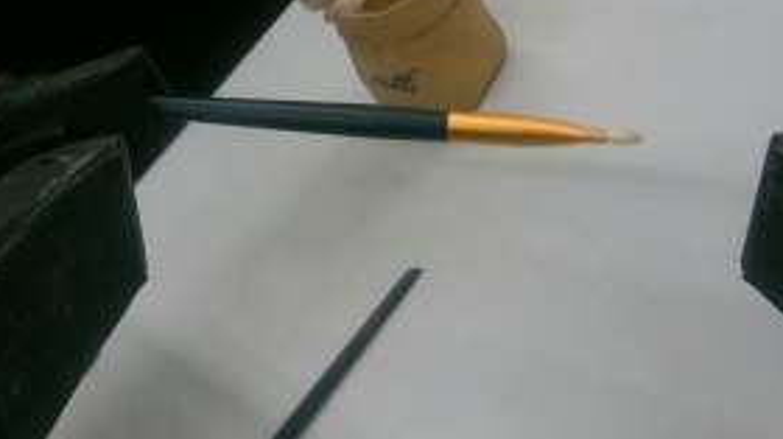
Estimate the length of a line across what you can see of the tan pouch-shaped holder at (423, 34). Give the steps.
Actual size ~ 7.4 cm
Opposite edges: (356, 65), (480, 0)
Size in pixels = sqrt((480 - 356)**2 + (65 - 0)**2) = 140 px
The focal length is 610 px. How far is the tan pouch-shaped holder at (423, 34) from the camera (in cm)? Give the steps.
Distance from the camera = focal length * actual size / size in pixels = 610 * 7.4 / 140 = 32.2 cm
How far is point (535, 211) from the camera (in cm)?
26.3
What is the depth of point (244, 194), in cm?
40.1
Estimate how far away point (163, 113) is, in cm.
16.3
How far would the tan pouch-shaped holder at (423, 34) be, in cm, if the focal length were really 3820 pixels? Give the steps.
Distance from the camera = focal length * actual size / size in pixels = 3820 * 7.4 / 140 = 201.9 cm
